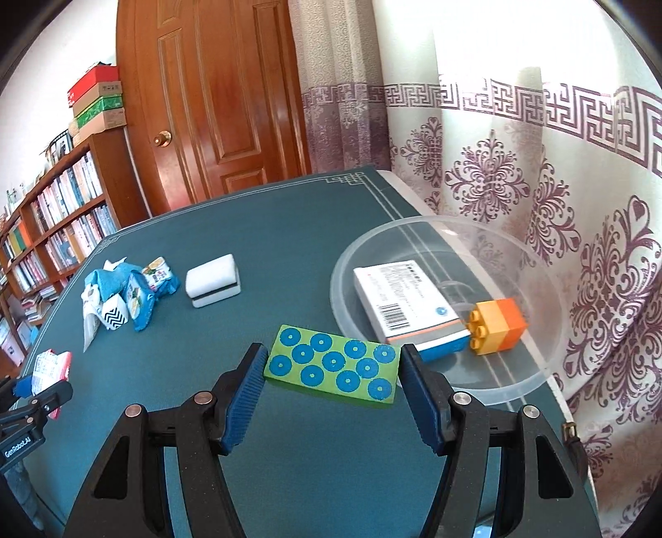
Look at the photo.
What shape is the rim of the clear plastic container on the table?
Round

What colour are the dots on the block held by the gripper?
Blue

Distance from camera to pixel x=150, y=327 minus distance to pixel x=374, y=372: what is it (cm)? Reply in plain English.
It's 14.0cm deeper.

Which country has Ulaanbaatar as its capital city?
Mongolia

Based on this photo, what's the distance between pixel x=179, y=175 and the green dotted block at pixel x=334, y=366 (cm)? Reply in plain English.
approx 113.7cm

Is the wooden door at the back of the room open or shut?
Shut

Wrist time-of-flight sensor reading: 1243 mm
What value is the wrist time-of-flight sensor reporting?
1243 mm

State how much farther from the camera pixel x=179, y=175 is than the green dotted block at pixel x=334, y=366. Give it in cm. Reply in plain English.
Estimated 78.1cm.

